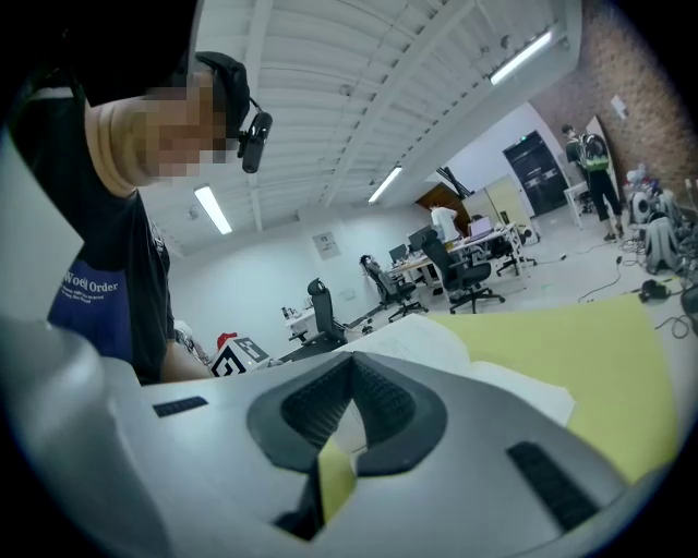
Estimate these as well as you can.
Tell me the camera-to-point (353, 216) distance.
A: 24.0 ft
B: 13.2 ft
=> B
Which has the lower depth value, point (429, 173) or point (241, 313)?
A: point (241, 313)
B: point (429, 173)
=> A
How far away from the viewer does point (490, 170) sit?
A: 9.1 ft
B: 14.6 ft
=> B
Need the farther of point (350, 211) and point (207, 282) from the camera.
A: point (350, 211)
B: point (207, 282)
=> A
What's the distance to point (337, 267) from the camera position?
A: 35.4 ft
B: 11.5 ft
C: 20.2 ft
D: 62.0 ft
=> B
